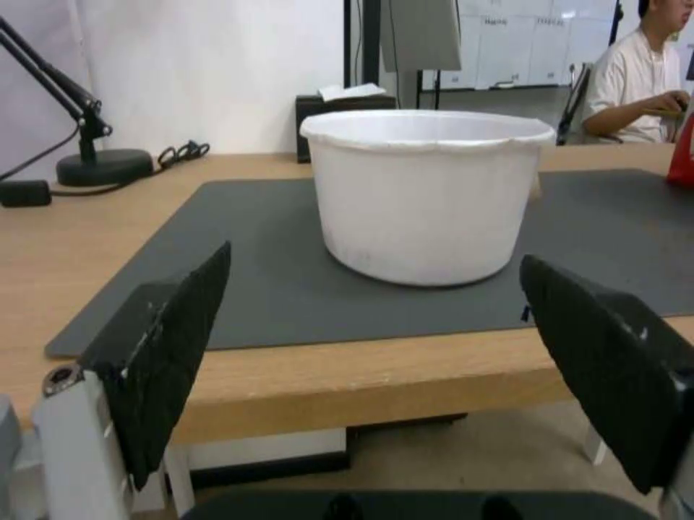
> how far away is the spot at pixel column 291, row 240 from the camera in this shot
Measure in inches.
~15.6 inches
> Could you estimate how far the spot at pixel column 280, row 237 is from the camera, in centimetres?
~39.9 centimetres
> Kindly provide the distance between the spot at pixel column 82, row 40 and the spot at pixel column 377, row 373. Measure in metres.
~0.862 metres
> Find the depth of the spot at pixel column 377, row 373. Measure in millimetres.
~232 millimetres
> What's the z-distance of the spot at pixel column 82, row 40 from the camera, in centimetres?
~72.4 centimetres
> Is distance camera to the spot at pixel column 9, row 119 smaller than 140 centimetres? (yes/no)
Yes
